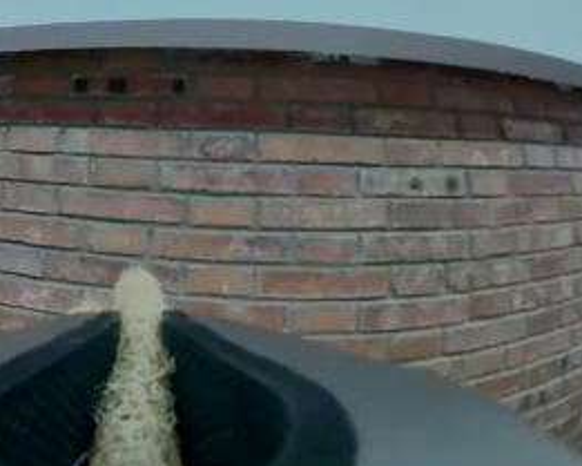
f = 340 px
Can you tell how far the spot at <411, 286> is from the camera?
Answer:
67.1 centimetres
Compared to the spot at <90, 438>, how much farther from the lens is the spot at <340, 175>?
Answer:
53.8 centimetres
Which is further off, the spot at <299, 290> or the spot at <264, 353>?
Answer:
the spot at <299, 290>
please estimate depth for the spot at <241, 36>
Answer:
49.4 centimetres
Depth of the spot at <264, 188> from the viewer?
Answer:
59.3 centimetres
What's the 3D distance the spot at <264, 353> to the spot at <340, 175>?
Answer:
56.3 centimetres
